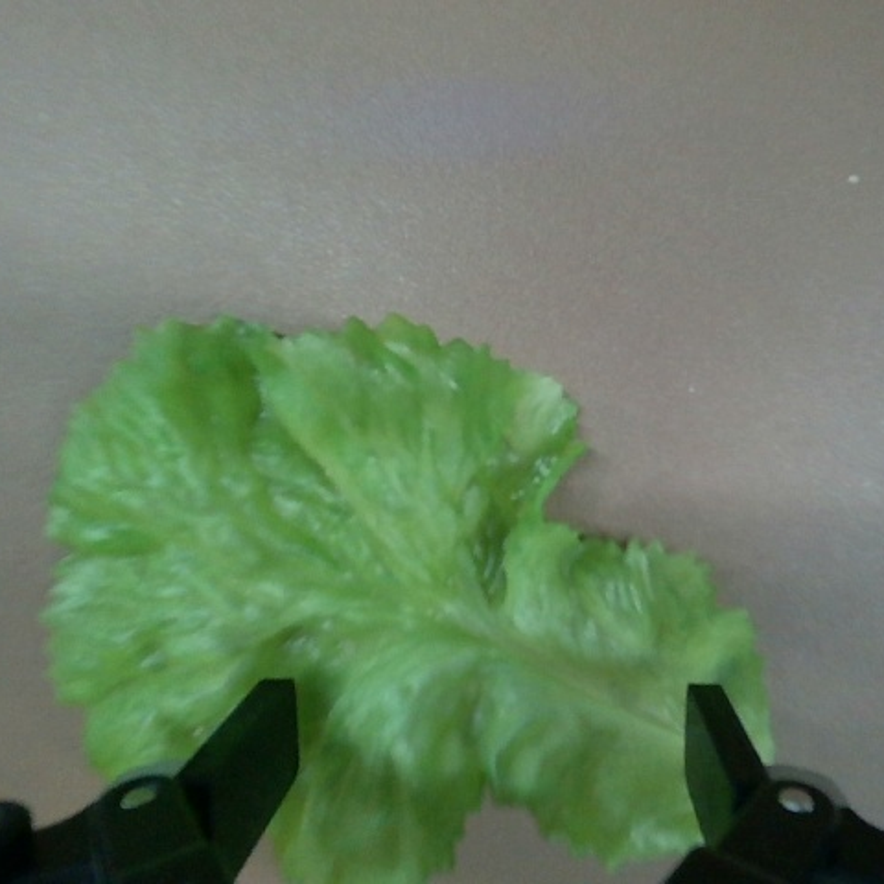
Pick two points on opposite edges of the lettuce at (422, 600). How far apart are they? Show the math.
Real size ≈ 14.6 cm
Edges: (48, 604), (713, 597)
Size in pixels = √((713 − 48)² + (604 − 597)²) = 665 px
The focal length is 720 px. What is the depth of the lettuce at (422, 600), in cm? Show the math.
Distance from the camera = focal length × real size / size in pixels = 720 × 14.6 / 665 = 15.8 cm
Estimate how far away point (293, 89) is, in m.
0.150
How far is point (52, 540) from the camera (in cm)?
15.6
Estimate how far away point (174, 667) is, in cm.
15.1
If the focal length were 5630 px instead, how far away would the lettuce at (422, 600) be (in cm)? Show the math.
Distance from the camera = focal length × real size / size in pixels = 5630 × 14.6 / 665 = 123.6 cm
